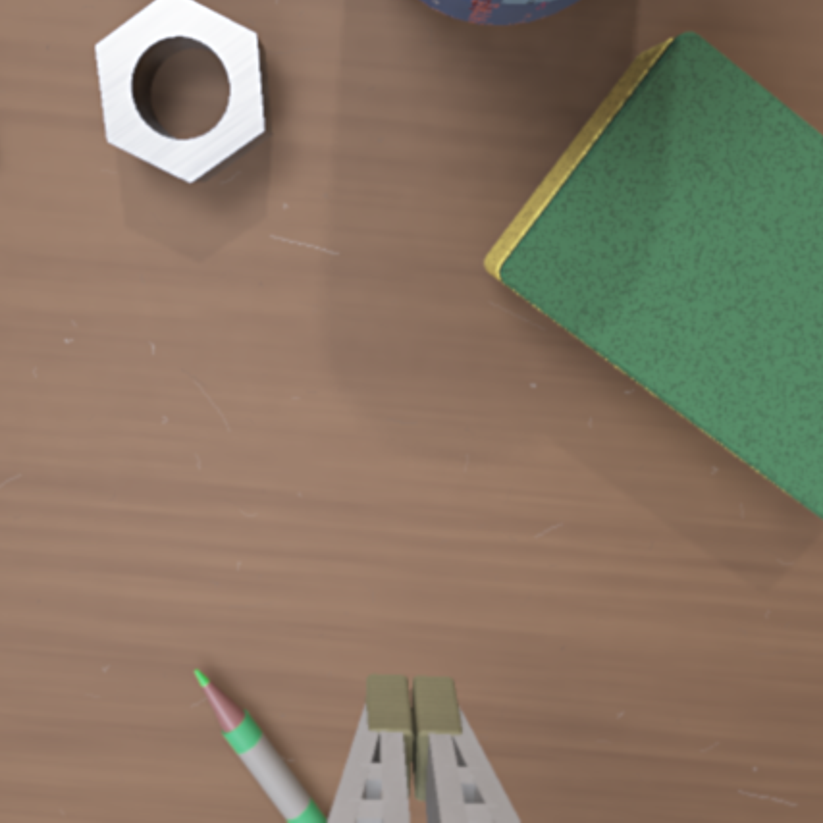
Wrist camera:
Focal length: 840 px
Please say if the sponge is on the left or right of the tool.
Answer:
right
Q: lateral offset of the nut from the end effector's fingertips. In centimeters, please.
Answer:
6 to the left
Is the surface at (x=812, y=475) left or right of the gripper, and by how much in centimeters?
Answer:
10 to the right
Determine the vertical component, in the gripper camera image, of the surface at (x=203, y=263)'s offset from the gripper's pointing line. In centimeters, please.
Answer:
7 up
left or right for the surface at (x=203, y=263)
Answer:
left
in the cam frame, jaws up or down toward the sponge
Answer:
up
